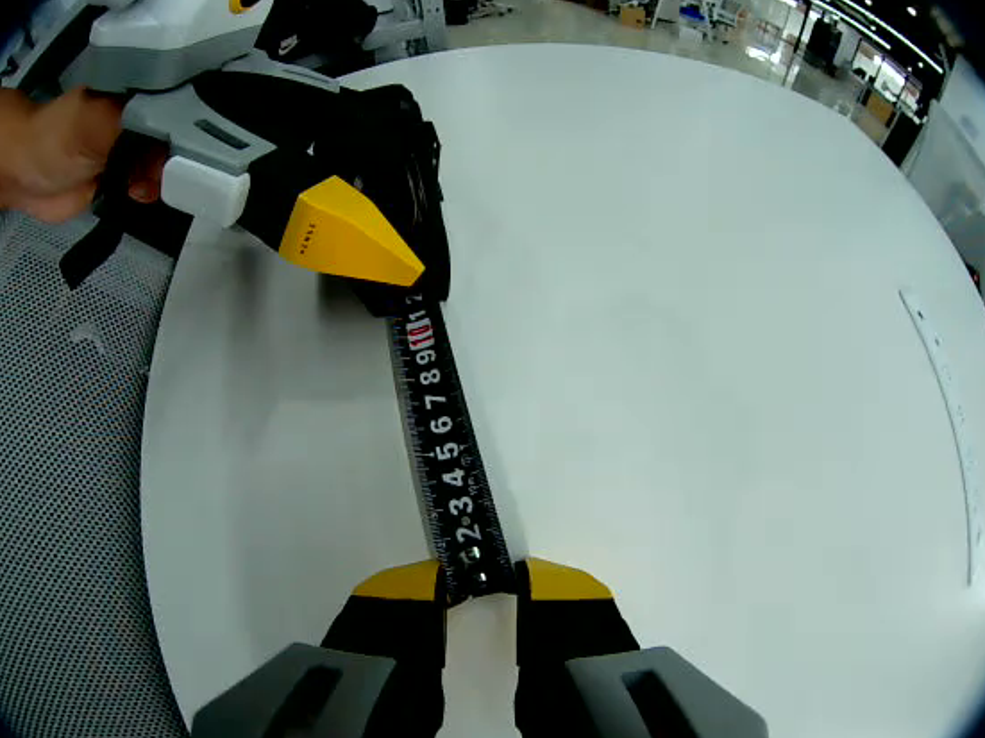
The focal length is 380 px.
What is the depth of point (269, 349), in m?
0.166
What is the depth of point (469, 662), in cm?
11.0
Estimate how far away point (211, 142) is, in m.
0.090
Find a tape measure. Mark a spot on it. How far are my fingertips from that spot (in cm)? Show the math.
Where the fingertips would meet: at (495, 546), depth ~ 12.5 cm
Tape measure: at (462, 517), depth ~ 11.2 cm
Forward = object depth - fingertip depth = 11.2 - 12.5 = -1.3 cm
Right of the fingertips ~ -1.1 cm
Down from the fingertips ~ -1.7 cm
Straight-line distance = sqrt(forward**2 + right**2 + down**2) = sqrt((-1.3)**2 + (-1.1)**2 + (-1.7)**2) = 2.4 cm
